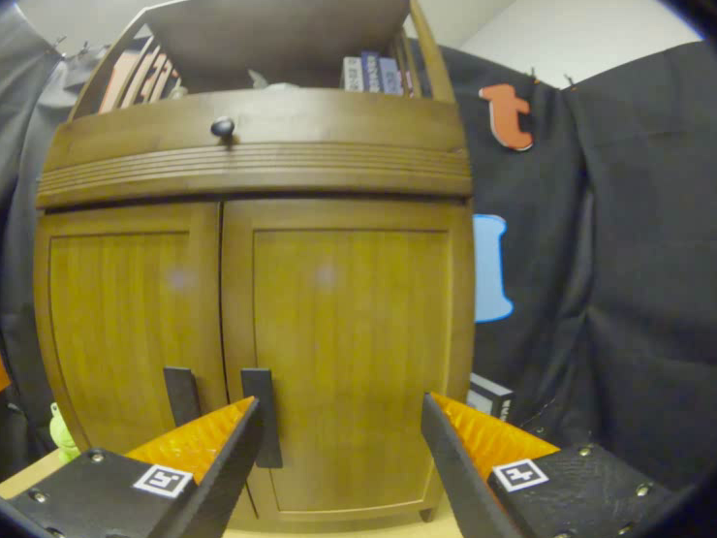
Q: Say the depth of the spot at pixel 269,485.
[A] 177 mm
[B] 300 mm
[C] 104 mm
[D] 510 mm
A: B
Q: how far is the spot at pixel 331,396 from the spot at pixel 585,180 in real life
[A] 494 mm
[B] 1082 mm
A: B
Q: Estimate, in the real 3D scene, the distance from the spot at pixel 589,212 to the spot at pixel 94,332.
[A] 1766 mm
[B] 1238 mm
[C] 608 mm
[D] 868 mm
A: B
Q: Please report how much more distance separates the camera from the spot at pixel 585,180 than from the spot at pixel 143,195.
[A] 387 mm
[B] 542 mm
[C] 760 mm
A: B
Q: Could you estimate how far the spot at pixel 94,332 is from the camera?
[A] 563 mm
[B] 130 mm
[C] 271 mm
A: C
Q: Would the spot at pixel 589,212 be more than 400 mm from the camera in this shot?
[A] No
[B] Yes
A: B
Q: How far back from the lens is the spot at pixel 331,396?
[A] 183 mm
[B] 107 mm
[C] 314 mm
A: C
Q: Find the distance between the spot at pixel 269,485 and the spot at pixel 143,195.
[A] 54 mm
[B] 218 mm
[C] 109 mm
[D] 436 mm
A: D
